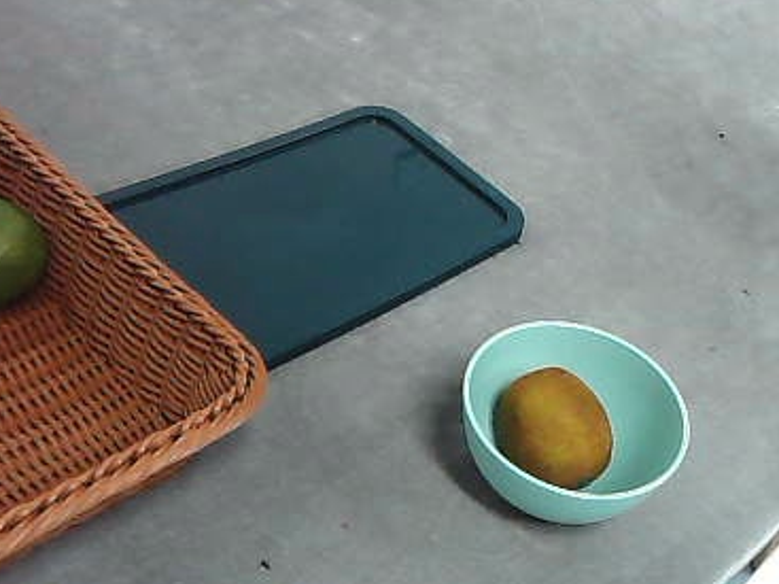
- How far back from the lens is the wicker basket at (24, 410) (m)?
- Somewhere near 0.468 metres.
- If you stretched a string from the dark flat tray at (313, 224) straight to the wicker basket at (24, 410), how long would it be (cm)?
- roughly 21.9 centimetres
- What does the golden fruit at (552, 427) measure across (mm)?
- 68 millimetres wide.
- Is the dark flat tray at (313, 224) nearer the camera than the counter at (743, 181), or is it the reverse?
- The dark flat tray, it seems.
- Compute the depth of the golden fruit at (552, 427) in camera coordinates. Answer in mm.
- Depth: 496 millimetres.
